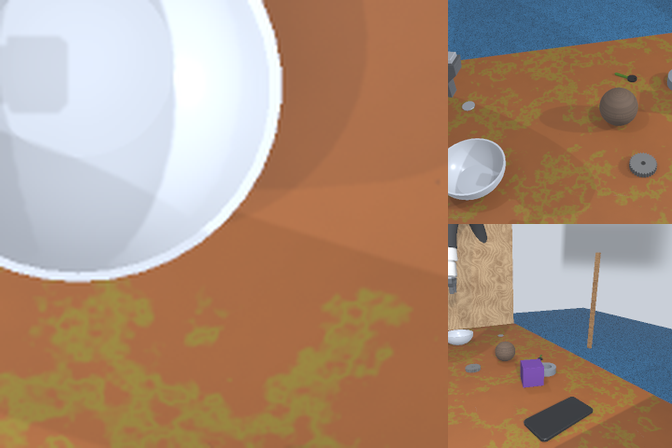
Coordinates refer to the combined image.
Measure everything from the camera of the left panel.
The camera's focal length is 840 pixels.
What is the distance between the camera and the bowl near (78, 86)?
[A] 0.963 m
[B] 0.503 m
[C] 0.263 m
[C] 0.263 m
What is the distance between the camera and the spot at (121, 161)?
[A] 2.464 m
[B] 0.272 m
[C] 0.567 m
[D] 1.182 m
[B] 0.272 m
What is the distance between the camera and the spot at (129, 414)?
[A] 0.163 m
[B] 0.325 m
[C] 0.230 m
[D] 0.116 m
[B] 0.325 m
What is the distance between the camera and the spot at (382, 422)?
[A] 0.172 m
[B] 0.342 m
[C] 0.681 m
[B] 0.342 m
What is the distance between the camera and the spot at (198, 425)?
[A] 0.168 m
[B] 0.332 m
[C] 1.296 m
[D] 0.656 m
[B] 0.332 m
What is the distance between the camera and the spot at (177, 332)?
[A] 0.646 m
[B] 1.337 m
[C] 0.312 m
[C] 0.312 m
